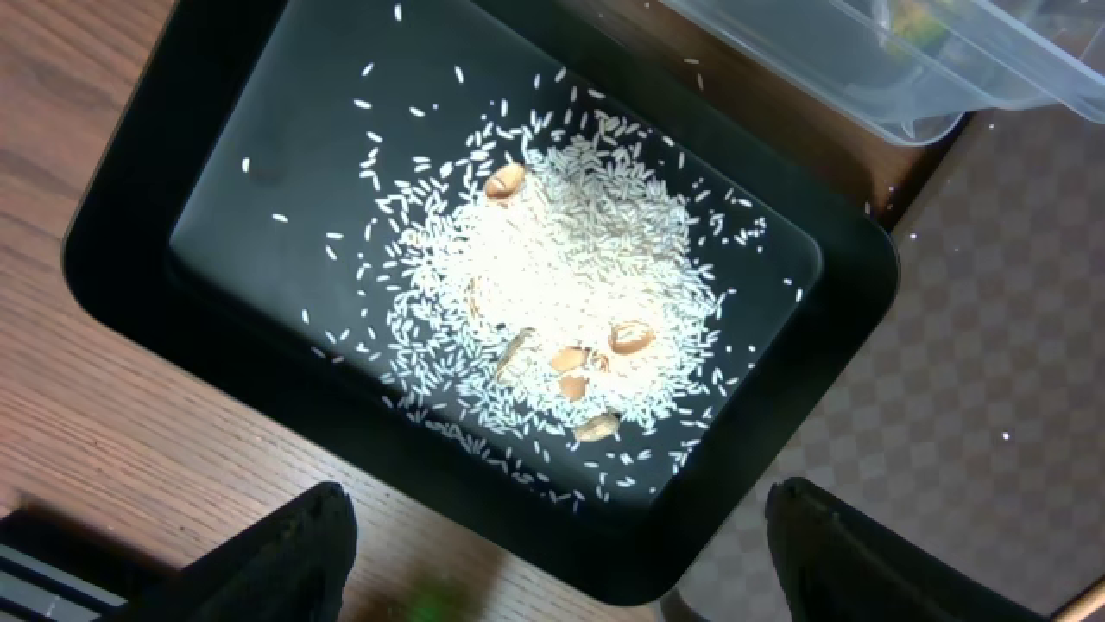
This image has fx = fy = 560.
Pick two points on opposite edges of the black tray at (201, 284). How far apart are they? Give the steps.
Physical span ≈ 27.0 cm
Edge pixels: (151, 63), (795, 426)
Span in pixels = √((795 − 151)² + (426 − 63)²) = 739 px
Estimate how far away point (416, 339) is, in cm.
24.8
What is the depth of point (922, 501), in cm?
26.9
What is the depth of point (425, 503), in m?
0.222
